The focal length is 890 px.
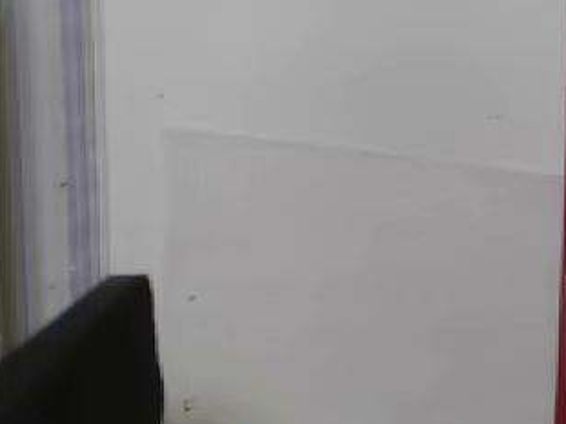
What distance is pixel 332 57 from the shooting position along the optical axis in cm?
28.4

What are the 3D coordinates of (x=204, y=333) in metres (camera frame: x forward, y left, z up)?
(0.316, 0.026, -0.041)

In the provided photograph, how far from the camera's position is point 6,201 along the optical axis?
0.310 meters

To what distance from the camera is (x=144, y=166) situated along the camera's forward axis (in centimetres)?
30.3

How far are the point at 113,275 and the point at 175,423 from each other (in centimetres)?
5.6

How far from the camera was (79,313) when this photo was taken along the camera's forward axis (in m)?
0.110

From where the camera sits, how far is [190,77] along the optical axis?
29.3cm

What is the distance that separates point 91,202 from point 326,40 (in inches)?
3.76

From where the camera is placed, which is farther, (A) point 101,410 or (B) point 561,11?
(B) point 561,11

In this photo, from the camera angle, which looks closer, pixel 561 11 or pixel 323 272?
pixel 561 11

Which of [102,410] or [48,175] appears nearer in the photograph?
[102,410]

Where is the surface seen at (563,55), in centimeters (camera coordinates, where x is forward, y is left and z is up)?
(27.3, -8.9, 4.9)

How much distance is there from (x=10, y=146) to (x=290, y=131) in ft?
0.298

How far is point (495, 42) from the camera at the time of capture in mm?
275

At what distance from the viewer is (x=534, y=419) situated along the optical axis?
1.007 ft

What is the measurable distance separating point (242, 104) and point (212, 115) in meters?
0.011

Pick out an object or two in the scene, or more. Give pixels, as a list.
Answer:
- clear sheet [381, 313]

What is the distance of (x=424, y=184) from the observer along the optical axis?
291 mm
